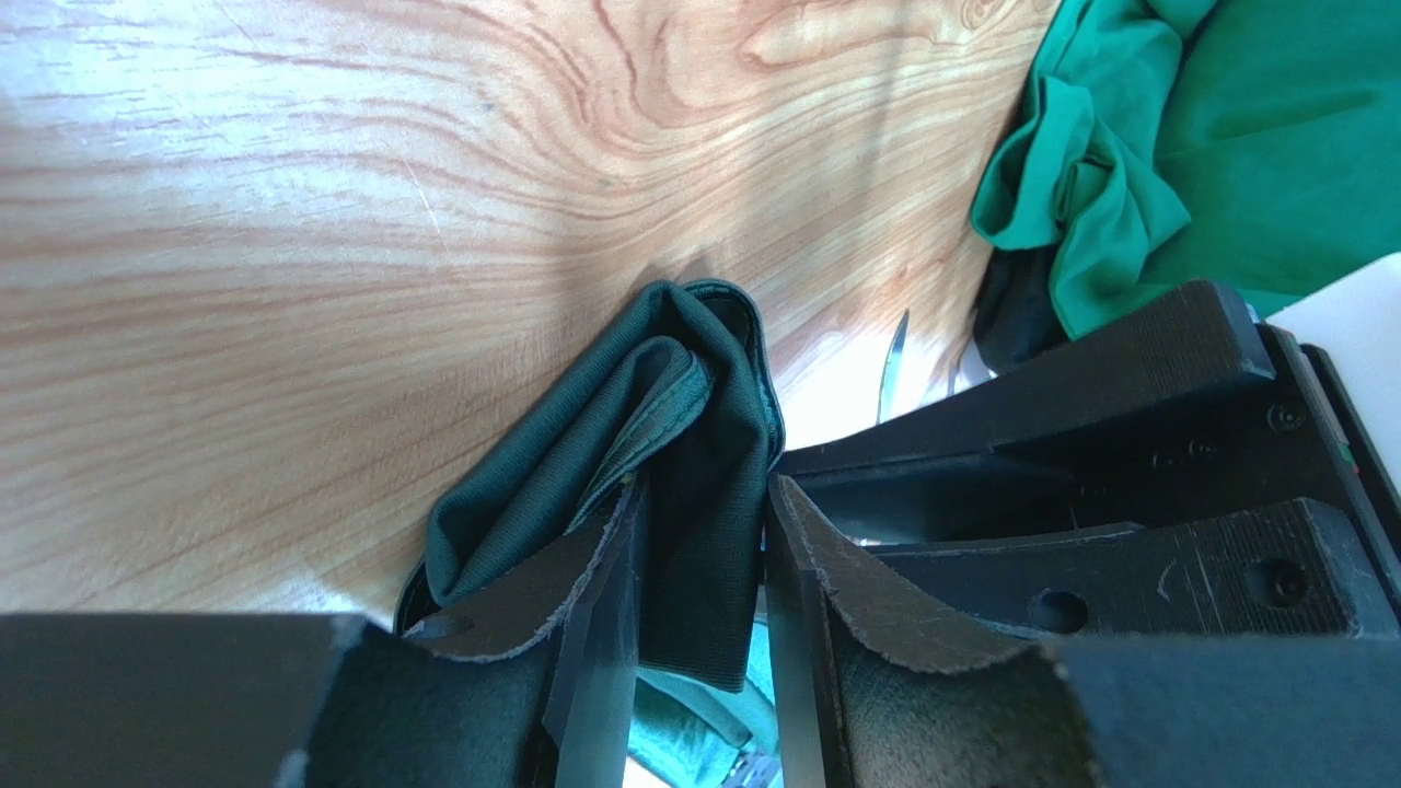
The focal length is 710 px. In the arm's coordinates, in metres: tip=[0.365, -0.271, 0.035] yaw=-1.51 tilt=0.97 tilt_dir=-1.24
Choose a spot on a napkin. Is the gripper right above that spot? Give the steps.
Napkin: at (657, 410)
Spot straight below the gripper: (615, 443)
Error right in the image ≈ -0.007 m, ignoring height (the point only appears right of the landing spot because of the viewpoint)
Error up in the image ≈ 0.023 m
Image right, in the arm's axes = (cos(yaw), sin(yaw)) = (cos(-1.51), sin(-1.51)) = (0.061, -0.998)
Image up, in the arm's axes = (-sin(yaw), cos(yaw)) = (0.998, 0.061)
Move = error right × image right + error up × image up = -0.007 × (0.061, -0.998) + 0.023 × (0.998, 0.061) = (0.023, 0.008) m
Target = tip + move = (0.365, -0.271) + (0.023, 0.008) = (0.388, -0.263) m
Length of the move = √(0.023² + 0.008²) = 0.024 m
Lined up (within 0.02 m)? 0.024 ≥ 0.02, so no
